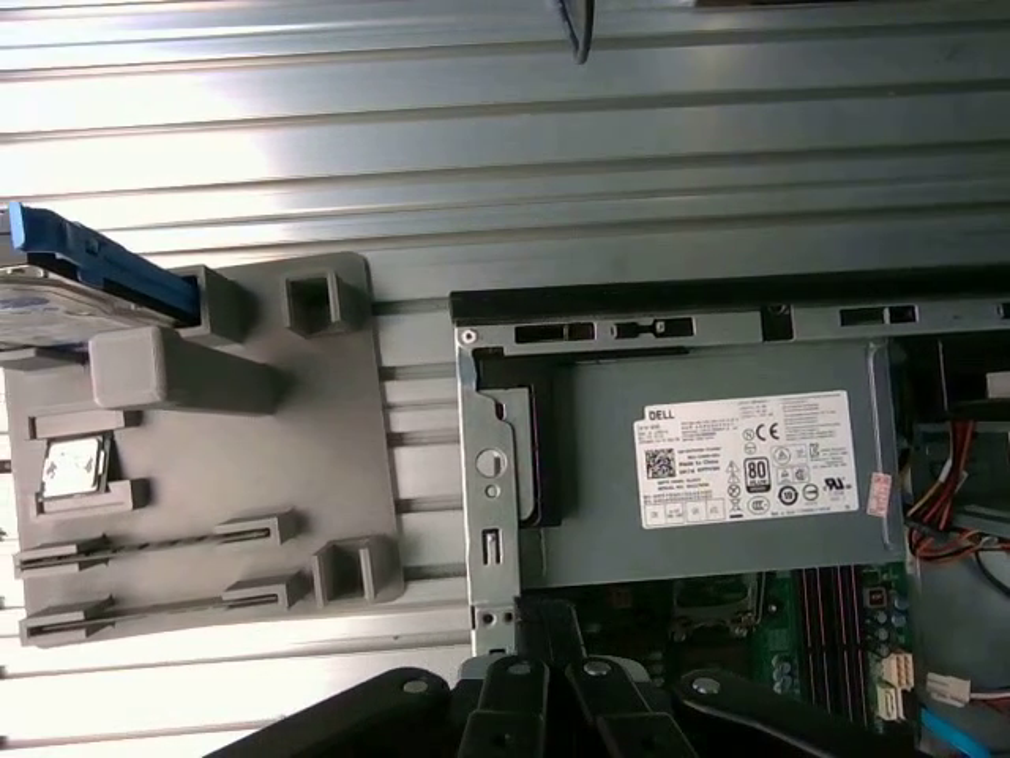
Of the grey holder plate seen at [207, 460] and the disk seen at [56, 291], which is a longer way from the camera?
grey holder plate
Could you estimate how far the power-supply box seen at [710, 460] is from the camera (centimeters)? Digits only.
21.8
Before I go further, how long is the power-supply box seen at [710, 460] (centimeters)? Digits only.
12.0
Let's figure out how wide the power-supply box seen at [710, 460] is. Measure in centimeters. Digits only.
7.8
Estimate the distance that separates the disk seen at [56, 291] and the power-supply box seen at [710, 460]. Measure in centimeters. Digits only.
26.1
